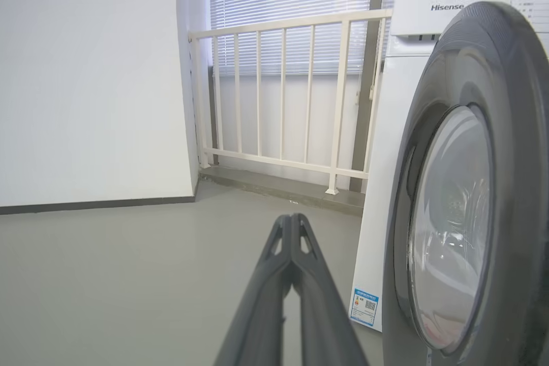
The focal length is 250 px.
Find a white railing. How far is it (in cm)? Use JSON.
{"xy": [378, 14], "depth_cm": 104.0}
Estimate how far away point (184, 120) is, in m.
1.40
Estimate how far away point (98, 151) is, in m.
1.35
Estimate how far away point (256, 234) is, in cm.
115.4
